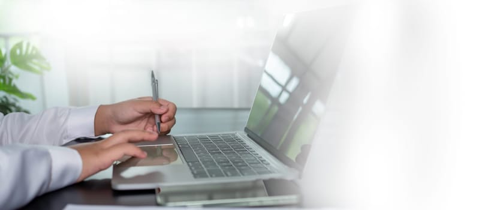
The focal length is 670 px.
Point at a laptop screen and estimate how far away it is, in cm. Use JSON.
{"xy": [298, 83], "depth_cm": 97.2}
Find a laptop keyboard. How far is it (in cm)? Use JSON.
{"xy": [220, 156], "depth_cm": 93.0}
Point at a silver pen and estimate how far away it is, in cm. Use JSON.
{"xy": [155, 99], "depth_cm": 116.8}
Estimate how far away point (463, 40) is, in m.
0.848
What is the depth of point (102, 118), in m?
1.178
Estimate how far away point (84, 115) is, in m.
1.164
